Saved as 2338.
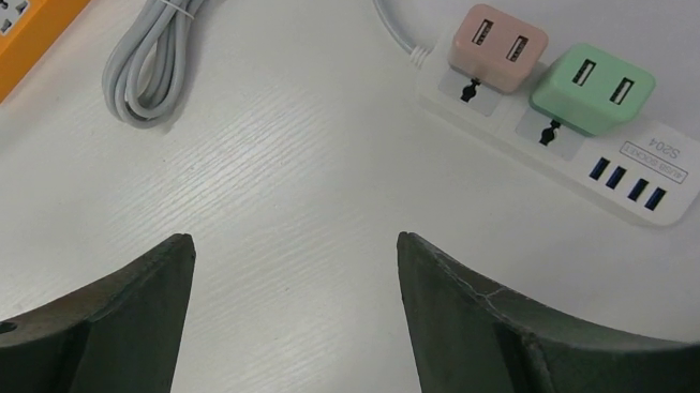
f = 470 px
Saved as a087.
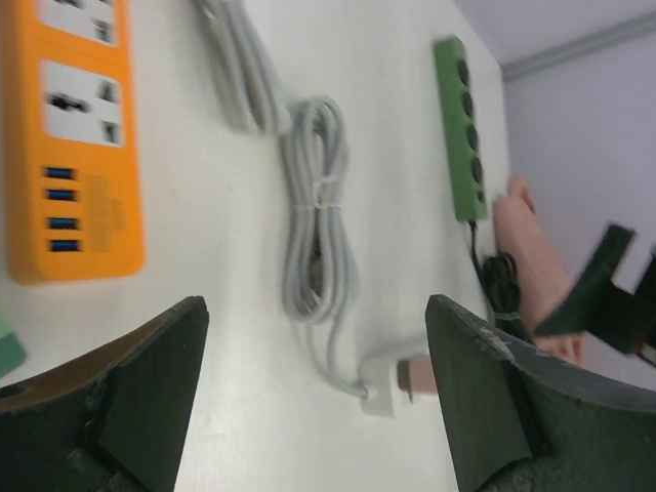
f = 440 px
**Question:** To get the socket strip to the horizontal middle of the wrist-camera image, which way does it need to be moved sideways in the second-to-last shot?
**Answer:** left

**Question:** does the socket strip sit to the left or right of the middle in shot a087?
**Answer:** left

